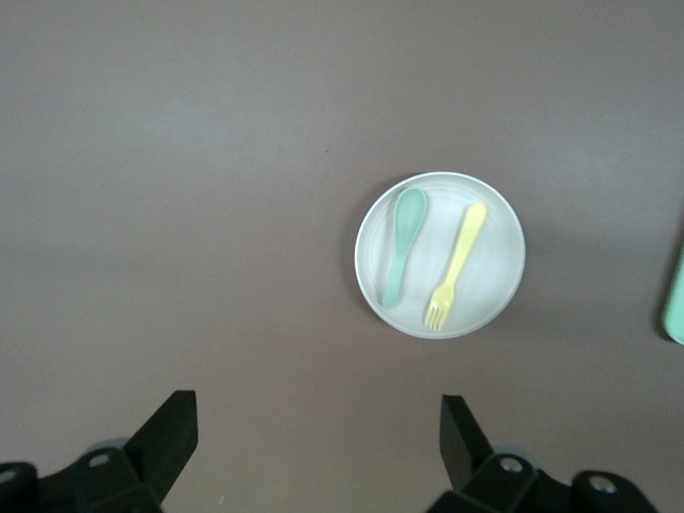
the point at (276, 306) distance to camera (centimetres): 52.6
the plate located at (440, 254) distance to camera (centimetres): 50.8
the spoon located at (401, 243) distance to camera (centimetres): 49.7
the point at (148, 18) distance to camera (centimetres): 46.4
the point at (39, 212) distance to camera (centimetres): 51.1
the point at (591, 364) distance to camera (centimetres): 53.0
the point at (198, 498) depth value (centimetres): 58.5
